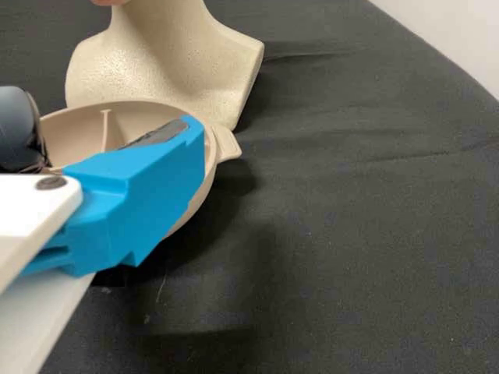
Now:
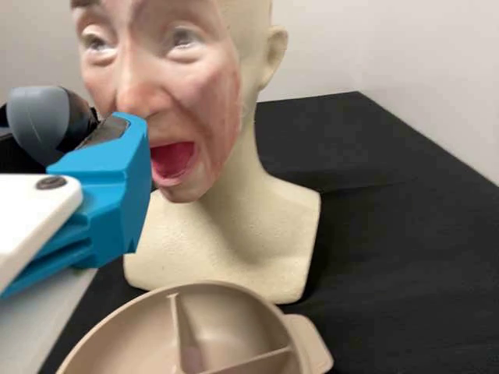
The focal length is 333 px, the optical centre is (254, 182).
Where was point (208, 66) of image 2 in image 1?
out of view
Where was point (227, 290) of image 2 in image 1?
[159, 106]
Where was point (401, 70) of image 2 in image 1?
out of view
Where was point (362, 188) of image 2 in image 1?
[314, 54]
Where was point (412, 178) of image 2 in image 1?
[364, 47]
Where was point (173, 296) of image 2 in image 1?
[106, 111]
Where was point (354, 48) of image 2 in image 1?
out of view
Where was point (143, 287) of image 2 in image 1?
hidden
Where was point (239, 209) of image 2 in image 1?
[176, 38]
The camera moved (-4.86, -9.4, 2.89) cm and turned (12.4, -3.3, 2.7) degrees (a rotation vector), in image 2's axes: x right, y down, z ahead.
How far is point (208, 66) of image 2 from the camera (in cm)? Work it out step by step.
In image 1: out of view, so can't triangulate
Depth by eye ≈ 21.4 cm
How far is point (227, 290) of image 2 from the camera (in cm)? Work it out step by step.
In image 1: (159, 106)
Lens distortion: small
Without the rotation = (159, 106) rotated by (-12.4, 3.3, -2.7) degrees = (180, 184)
Shift in y = 184 - 290 = -106 px
Pixels from centre = 184 - 182 = 2 px
Depth = (focal length · move down - pixels from centre · move ahead) / shift = (333 · (-9.4) - 2 · 2.89) / (-106) = (-3130.2 - 5.78) / (-106) = -3135.98 / (-106) = 29.6 cm
